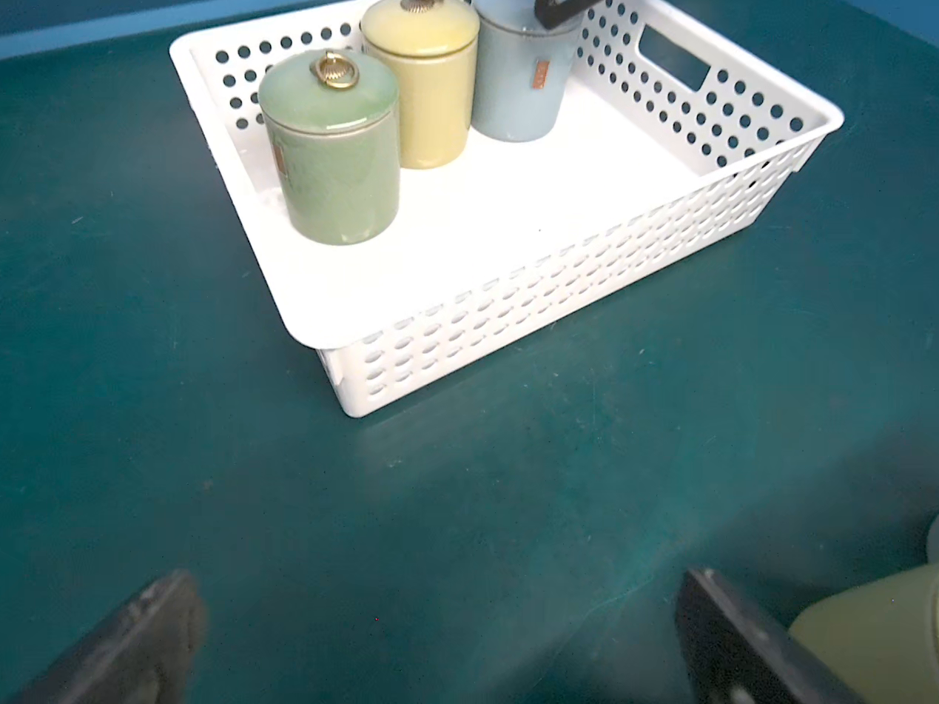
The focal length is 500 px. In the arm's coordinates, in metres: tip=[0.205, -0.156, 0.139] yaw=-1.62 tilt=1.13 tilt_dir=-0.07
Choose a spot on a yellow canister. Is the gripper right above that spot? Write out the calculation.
Yellow canister: at (419, 78)
Spot straight below the gripper: (431, 645)
Offset right in the picture ≈ -0.012 m
Offset up in the picture ≈ 0.275 m
Picture right, in the arm's axes = (cos(yaw), sin(yaw)) = (cos(-1.62), sin(-1.62)) = (-0.049, -0.999)
Picture up, in the arm's axes = (-sin(yaw), cos(yaw)) = (0.999, -0.049)
Move = offset right · picture right + offset up · picture up = -0.012 · (-0.049, -0.999) + 0.275 · (0.999, -0.049) = (0.275, -0.001) m
Goal = tip + move = (0.205, -0.156) + (0.275, -0.001) = (0.480, -0.157) m
Distance to move = √(0.275² + (-0.001)²) = 0.275 m
Lined up (within 0.02 m)? 0.275 ≥ 0.02, so no
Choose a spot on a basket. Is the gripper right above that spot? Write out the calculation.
Basket: at (547, 294)
Spot straight below the gripper: (431, 645)
Offset right in the picture ≈ 0.058 m
Offset up in the picture ≈ 0.139 m
Picture right, in the arm's axes = (cos(yaw), sin(yaw)) = (cos(-1.62), sin(-1.62)) = (-0.049, -0.999)
Picture up, in the arm's axes = (-sin(yaw), cos(yaw)) = (0.999, -0.049)
Move = offset right · picture right + offset up · picture up = 0.058 · (-0.049, -0.999) + 0.139 · (0.999, -0.049) = (0.136, -0.065) m
Goal = tip + move = (0.205, -0.156) + (0.136, -0.065) = (0.341, -0.221) m
Distance to move = √(0.136² + (-0.065)²) = 0.151 m
Lined up (within 0.02 m)? 0.151 ≥ 0.02, so no
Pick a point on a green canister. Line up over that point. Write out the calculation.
Green canister: at (332, 146)
Spot straight below the gripper: (431, 645)
Offset right in the picture ≈ -0.055 m
Offset up in the picture ≈ 0.200 m
Picture right, in the arm's axes = (cos(yaw), sin(yaw)) = (cos(-1.62), sin(-1.62)) = (-0.049, -0.999)
Picture up, in the arm's axes = (-sin(yaw), cos(yaw)) = (0.999, -0.049)
Move = offset right · picture right + offset up · picture up = -0.055 · (-0.049, -0.999) + 0.200 · (0.999, -0.049) = (0.202, 0.045) m
Goal = tip + move = (0.205, -0.156) + (0.202, 0.045) = (0.407, -0.111) m
Distance to move = √(0.202² + 0.045²) = 0.207 m
Lined up to begin with (within 0.02 m)? 0.207 ≥ 0.02, so no
